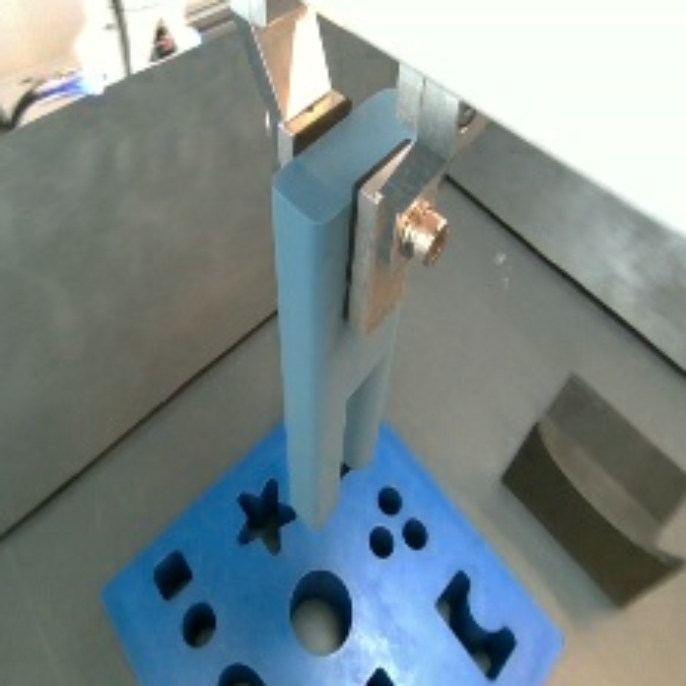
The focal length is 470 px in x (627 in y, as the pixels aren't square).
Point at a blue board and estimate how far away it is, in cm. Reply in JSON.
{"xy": [442, 640], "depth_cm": 31.4}
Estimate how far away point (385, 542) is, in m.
0.36
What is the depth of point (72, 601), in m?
0.36
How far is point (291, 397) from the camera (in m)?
0.18
